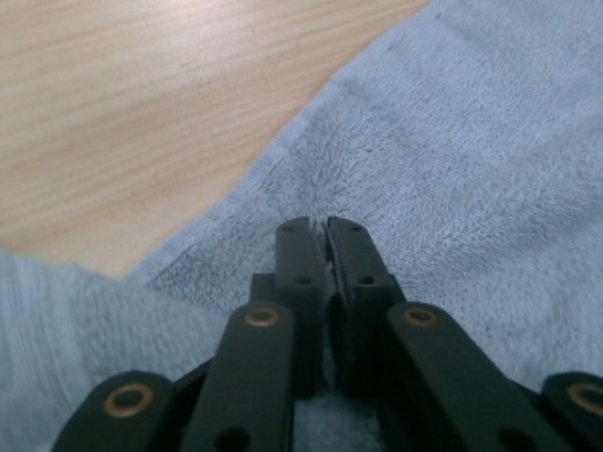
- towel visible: YES.
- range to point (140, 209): 0.118 m.
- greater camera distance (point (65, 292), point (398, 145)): Point (398, 145).
